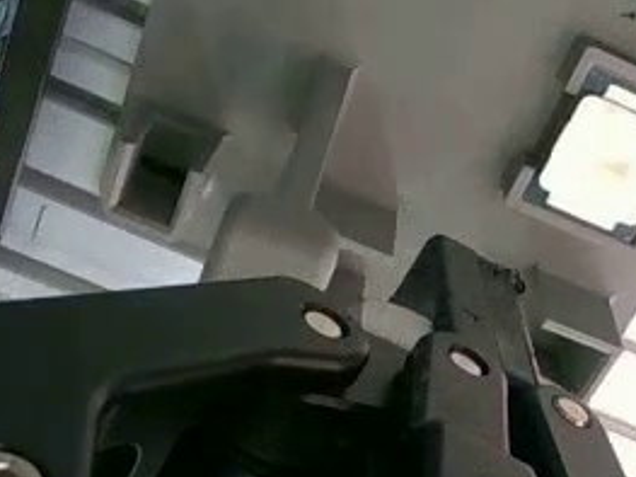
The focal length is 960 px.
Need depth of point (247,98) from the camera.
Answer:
Somewhere near 14.3 inches.
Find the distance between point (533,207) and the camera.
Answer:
Depth: 14.0 inches.
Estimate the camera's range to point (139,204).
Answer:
Somewhere near 13.7 inches.
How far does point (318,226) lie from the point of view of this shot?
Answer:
9.4 inches or so.
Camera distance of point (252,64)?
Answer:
14.0 inches or so.
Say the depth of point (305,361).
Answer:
4.3 inches, roughly.
